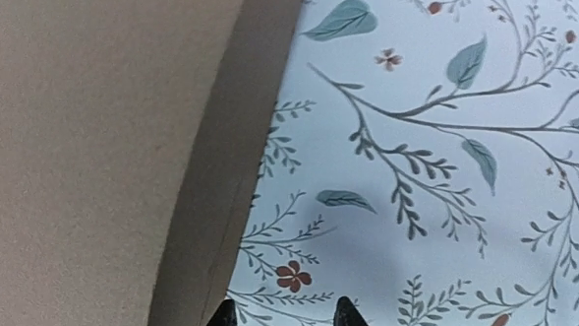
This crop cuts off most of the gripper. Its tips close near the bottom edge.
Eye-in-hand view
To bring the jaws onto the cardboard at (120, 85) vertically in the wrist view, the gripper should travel 65 millimetres up.
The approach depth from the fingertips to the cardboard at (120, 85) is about 23 millimetres.
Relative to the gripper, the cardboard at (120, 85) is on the left.
